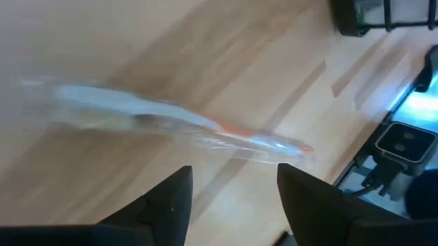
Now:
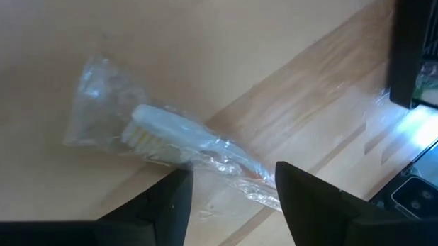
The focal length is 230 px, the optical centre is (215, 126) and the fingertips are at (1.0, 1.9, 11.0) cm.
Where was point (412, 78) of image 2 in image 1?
[351, 2]
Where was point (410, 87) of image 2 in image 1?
[351, 12]
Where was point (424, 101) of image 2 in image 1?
[369, 24]
